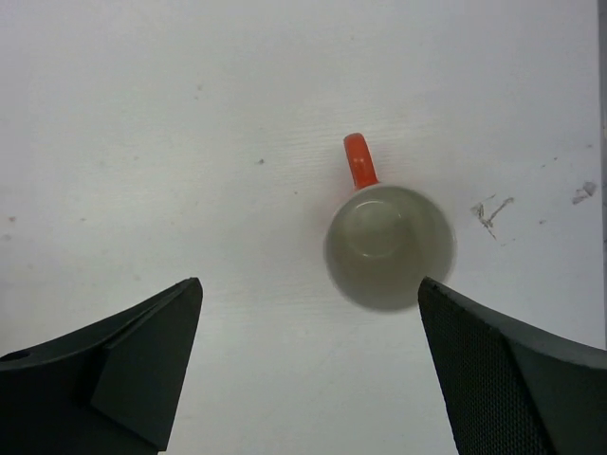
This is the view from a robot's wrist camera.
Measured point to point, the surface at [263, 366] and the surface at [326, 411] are 3.0 in apart.
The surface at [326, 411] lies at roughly 13.9 in from the camera.
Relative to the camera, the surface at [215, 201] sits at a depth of 12.9 in.
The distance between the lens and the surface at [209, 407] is 14.2 in.
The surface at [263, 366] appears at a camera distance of 13.8 in.
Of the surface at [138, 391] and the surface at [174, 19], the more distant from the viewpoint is the surface at [174, 19].
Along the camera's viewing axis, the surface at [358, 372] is 13.6 in out.
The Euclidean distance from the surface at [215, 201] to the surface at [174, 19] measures 6.1 in.
